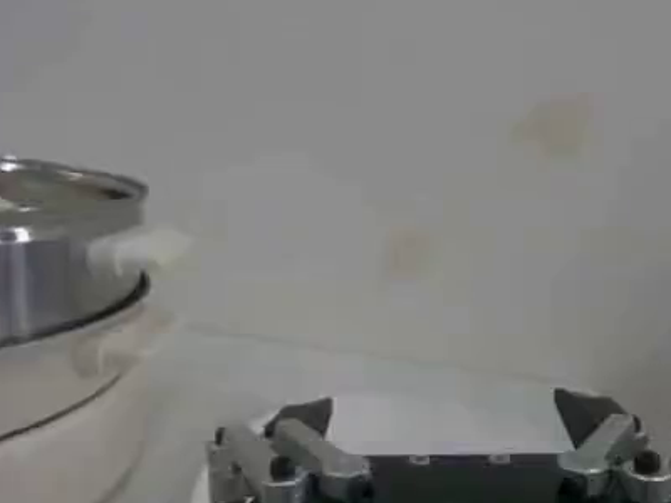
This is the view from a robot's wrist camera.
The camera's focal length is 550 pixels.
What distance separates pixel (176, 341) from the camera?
approx. 0.707m

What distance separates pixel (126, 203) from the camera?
approx. 0.378m

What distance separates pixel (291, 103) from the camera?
approx. 0.677m

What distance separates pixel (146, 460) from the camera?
approx. 0.470m

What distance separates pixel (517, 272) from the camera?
approx. 0.660m

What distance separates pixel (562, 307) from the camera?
approx. 0.656m

